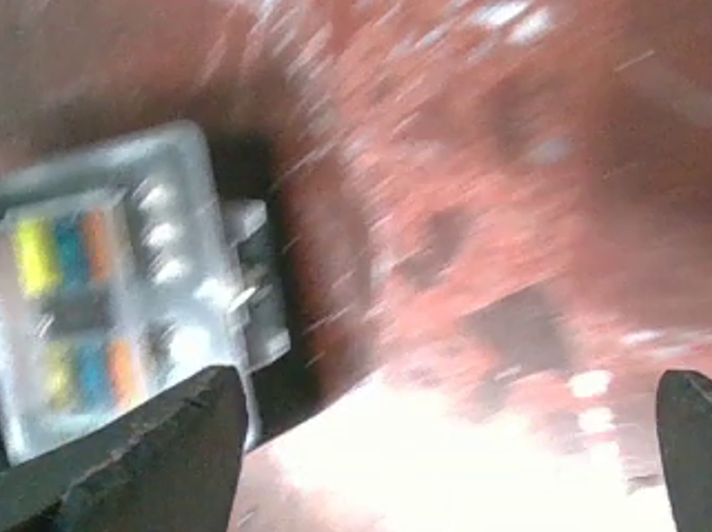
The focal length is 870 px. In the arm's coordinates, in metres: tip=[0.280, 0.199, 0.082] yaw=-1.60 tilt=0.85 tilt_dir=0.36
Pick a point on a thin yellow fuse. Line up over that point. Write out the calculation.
Thin yellow fuse: pixel (38, 271)
Where the gripper would land: (554, 321)
Offset right in the picture ≈ -0.136 m
Offset up in the picture ≈ 0.011 m
Picture right, in the arm's axes = (cos(yaw), sin(yaw)) = (cos(-1.60), sin(-1.60)) = (-0.029, -1.000)
Picture up, in the arm's axes = (-sin(yaw), cos(yaw)) = (1.000, -0.029)
Move = offset right × picture right + offset up × picture up = -0.136 × (-0.029, -1.000) + 0.011 × (1.000, -0.029) = (0.015, 0.136) m
Target = tip + move = (0.280, 0.199) + (0.015, 0.136) = (0.295, 0.335) m
Distance to move = √(0.015² + 0.136²) = 0.137 m
Lined up to begin with (within 0.02 m)? 0.137 ≥ 0.02, so no
